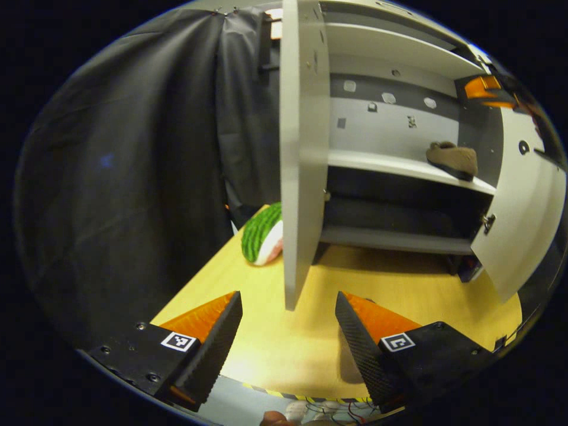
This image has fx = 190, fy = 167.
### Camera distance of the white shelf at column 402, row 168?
0.302 m

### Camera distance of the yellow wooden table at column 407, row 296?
0.339 m

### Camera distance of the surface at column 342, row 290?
0.394 m

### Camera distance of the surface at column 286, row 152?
0.150 m

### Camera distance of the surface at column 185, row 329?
0.077 m

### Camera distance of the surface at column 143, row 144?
0.377 m

